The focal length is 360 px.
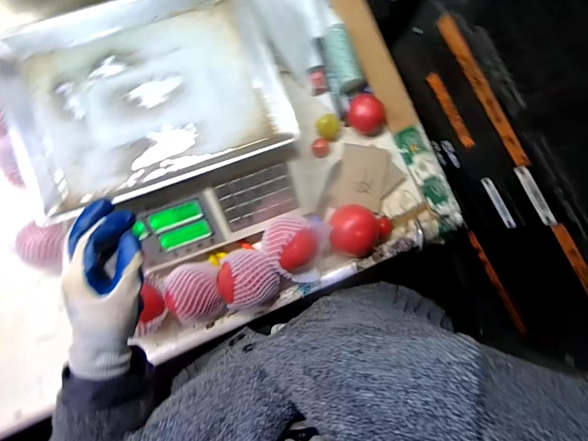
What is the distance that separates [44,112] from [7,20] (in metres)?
0.222

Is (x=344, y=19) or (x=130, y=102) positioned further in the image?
(x=344, y=19)

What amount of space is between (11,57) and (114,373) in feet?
1.428

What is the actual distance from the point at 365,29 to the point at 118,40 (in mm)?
388

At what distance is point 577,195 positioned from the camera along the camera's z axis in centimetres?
42.5

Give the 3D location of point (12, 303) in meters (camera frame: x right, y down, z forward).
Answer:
(-0.438, 0.129, 0.558)

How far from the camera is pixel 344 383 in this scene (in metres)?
0.225

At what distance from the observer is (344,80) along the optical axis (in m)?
0.589

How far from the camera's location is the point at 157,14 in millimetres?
508

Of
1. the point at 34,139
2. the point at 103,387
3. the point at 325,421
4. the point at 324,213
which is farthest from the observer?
the point at 324,213

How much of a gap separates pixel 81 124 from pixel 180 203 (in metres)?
0.165

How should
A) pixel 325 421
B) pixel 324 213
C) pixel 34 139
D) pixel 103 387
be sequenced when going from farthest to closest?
pixel 324 213
pixel 34 139
pixel 103 387
pixel 325 421

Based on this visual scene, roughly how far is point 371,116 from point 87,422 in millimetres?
540

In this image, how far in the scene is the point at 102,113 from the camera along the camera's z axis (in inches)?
19.13

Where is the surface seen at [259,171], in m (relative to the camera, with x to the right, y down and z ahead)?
(-0.051, -0.072, 0.522)

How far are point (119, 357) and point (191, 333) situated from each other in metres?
0.209

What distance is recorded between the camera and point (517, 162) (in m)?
0.468

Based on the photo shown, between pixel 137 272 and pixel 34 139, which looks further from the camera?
pixel 34 139

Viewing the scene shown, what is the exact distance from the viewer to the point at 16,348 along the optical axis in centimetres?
53.8

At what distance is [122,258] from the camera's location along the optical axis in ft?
1.158

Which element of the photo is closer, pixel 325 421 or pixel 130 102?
pixel 325 421

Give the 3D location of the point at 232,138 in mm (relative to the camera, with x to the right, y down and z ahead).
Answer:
(-85, -112, 492)

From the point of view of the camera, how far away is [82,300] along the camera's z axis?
32.9 centimetres
